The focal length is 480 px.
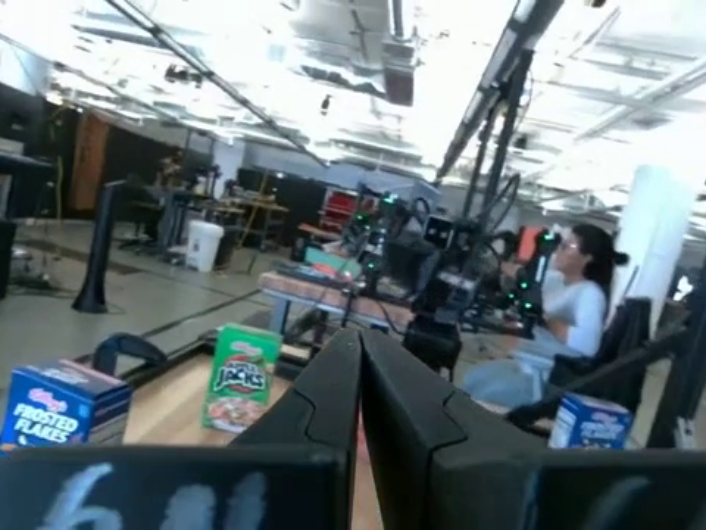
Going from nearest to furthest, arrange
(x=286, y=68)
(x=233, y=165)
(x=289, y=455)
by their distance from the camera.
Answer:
1. (x=289, y=455)
2. (x=286, y=68)
3. (x=233, y=165)

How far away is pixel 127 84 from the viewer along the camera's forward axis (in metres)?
5.115

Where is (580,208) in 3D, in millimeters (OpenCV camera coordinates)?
(2283, -571, 4966)

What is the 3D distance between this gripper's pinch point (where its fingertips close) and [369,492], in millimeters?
462

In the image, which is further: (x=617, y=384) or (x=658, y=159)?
(x=658, y=159)

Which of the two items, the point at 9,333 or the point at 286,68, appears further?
the point at 286,68

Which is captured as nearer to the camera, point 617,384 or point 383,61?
point 617,384

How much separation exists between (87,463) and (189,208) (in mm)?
5954

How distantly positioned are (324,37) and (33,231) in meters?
3.722

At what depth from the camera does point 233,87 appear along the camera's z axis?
5.233 meters

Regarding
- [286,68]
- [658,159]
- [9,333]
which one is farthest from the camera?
[286,68]

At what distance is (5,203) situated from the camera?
3866mm

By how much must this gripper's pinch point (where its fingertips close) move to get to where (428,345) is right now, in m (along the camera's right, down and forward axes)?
(0.113, 0.104, 0.636)

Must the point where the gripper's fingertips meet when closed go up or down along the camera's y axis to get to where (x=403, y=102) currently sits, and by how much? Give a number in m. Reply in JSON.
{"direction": "up", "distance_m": 1.659}

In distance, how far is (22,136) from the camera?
451.3 cm

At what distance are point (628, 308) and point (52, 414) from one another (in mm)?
2028

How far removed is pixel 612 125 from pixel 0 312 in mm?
5419

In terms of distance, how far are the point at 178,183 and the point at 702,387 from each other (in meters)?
5.516

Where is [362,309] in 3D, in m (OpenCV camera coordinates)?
(0.033, 0.177, 1.883)

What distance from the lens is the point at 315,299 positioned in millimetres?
1911

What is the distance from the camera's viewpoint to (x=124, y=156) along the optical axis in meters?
5.236

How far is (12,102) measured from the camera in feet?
14.354

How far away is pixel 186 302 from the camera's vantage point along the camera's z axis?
4465 mm

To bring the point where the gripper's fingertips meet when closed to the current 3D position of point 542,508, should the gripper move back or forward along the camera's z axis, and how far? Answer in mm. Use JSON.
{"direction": "back", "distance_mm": 71}

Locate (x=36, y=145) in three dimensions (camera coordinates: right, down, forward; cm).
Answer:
(-325.4, -123.1, 465.6)

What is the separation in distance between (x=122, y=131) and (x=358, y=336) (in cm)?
590.0

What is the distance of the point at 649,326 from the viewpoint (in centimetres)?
198.0
